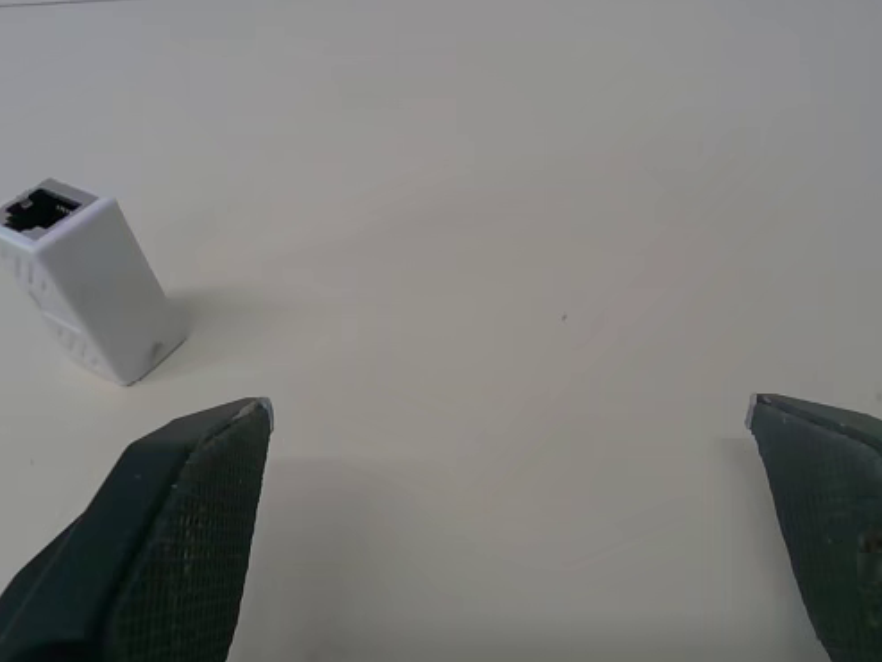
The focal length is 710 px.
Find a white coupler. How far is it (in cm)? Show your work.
Pixel: (83, 278)
Edges: (28, 189), (155, 367)
Apparent size = sqrt((155 - 28)^2 + (367 - 189)^2) = 219 px
Physical size: about 3.9 cm
Depth = focal length * physical size / apparent size = 710 * 3.9 / 219 = 12.6 cm
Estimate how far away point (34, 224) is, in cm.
12.4
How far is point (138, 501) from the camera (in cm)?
6.5
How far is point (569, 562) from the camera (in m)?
0.106
